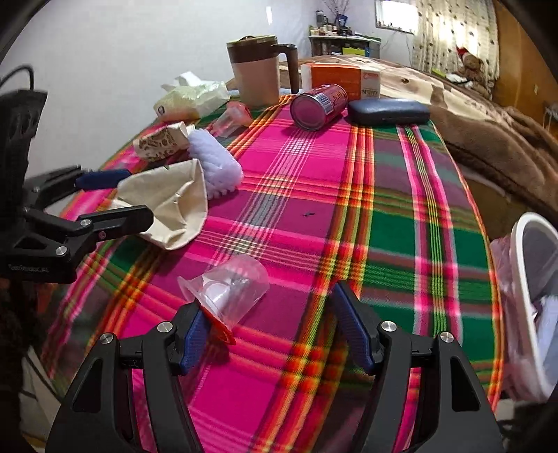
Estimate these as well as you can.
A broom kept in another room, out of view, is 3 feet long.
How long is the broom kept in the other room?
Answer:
The broom is 3 feet long.
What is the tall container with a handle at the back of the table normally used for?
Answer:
Holding a drink
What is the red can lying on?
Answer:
The red can is lying on the striped, plaid cloth.
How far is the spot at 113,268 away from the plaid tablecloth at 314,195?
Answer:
The distance is about 188mm.
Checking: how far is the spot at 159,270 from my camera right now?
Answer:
About 146mm from the camera.
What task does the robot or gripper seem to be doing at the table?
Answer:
It seems to be picking up crumpled litter to clear the table.
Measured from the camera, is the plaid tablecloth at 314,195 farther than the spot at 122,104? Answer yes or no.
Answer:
No
